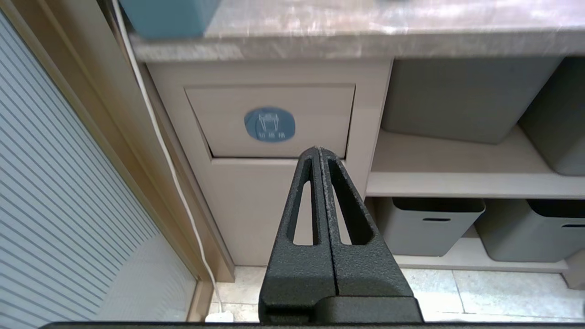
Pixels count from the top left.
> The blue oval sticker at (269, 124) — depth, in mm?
597 millimetres
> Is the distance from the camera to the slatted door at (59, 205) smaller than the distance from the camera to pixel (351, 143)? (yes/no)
yes
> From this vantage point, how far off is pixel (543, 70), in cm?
64.8 centimetres
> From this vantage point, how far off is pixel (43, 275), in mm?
416 millimetres
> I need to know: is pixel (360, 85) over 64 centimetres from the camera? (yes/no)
no
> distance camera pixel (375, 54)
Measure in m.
0.429 metres
